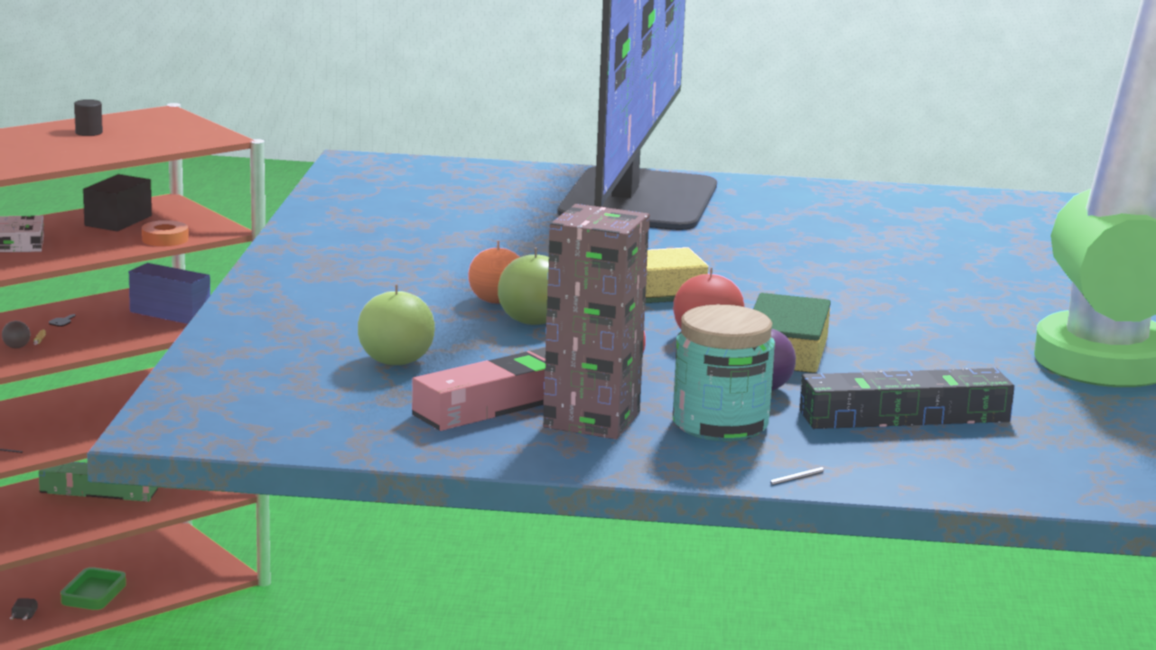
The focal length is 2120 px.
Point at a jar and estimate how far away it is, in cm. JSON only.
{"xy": [723, 373], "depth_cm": 187.6}
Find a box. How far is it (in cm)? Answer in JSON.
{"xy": [595, 320], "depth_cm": 186.9}
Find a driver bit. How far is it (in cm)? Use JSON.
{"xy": [797, 476], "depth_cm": 182.9}
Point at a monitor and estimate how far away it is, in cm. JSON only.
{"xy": [634, 115], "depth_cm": 248.4}
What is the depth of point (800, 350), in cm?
206.8
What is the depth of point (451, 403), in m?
1.900
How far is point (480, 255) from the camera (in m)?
2.220
